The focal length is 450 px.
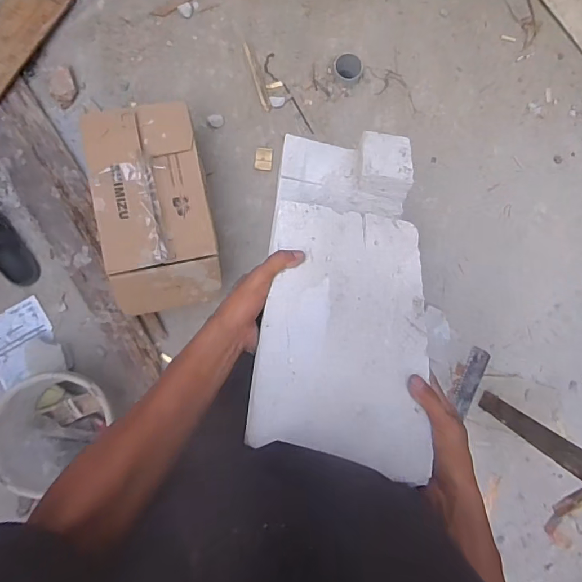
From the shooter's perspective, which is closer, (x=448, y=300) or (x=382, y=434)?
(x=382, y=434)

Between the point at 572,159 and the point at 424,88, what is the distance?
57.1cm

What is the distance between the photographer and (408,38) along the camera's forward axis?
1397mm

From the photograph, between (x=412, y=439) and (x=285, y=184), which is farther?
(x=285, y=184)

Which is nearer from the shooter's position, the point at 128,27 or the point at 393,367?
the point at 393,367

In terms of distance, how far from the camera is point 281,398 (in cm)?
48.8

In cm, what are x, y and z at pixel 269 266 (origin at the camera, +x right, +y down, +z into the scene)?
(-2.3, -3.2, 53.3)

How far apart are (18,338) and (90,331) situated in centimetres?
20.6

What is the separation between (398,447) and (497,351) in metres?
1.101

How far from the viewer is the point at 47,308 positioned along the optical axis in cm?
136.7

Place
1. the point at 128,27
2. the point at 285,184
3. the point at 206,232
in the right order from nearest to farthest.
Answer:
1. the point at 285,184
2. the point at 206,232
3. the point at 128,27

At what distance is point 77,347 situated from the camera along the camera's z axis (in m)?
1.367

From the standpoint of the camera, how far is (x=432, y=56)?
1398mm

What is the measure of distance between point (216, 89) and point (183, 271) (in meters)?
0.622

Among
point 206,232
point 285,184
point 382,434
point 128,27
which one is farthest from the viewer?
point 128,27

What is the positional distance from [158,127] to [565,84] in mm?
1347

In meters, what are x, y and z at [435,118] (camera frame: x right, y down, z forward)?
(0.489, -0.582, 1.401)

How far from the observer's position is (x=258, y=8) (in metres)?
1.370

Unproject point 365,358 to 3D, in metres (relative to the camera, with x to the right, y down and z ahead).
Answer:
(0.088, 0.074, 0.520)

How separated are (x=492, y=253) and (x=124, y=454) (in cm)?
130.0

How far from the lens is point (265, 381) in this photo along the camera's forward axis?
49.6cm

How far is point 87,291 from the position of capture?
1.336m

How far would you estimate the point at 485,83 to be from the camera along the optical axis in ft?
4.577
